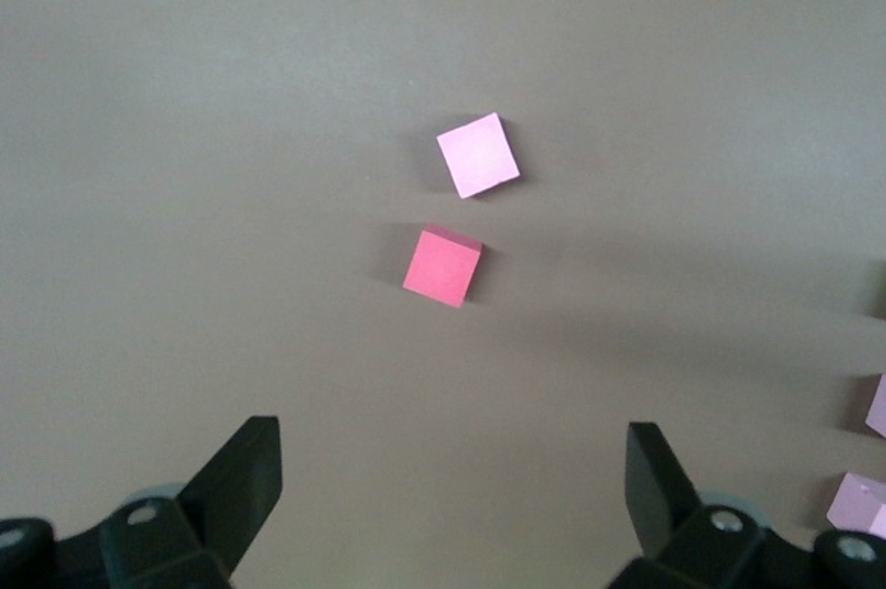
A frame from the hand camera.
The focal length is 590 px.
1. How close are the fingertips to the pink block seen at <477, 152>, distance-wise? Report lengths in cm.
40.8
